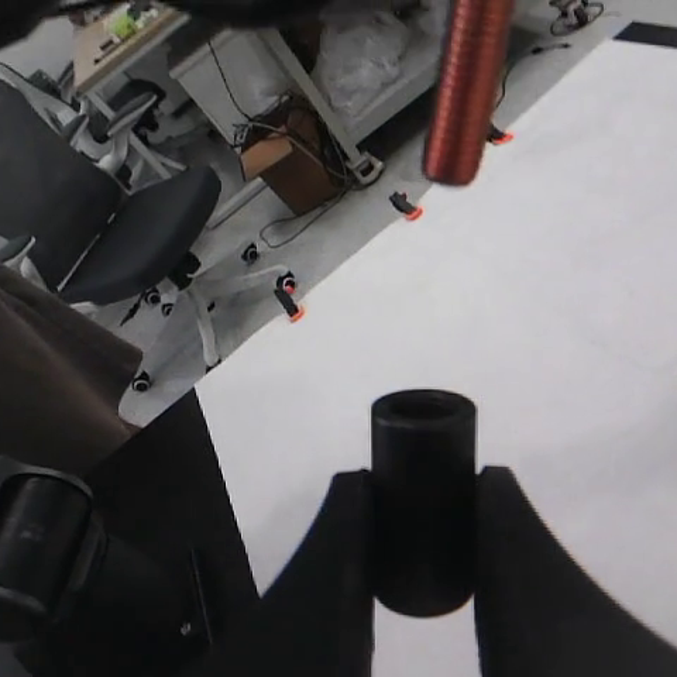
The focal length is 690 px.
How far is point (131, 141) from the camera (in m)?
3.125
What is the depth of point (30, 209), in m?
2.303
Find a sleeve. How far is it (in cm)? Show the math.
Position in the image: (425, 516)
Opposite edges: (424, 389), (424, 617)
Apparent span = 617 − 389 = 228 px
Actual span ≈ 3.5 cm
Distance from the camera = focal length × actual span ÷ apparent span = 690 × 3.5 ÷ 228 = 10.6 cm
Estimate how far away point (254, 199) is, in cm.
310.5
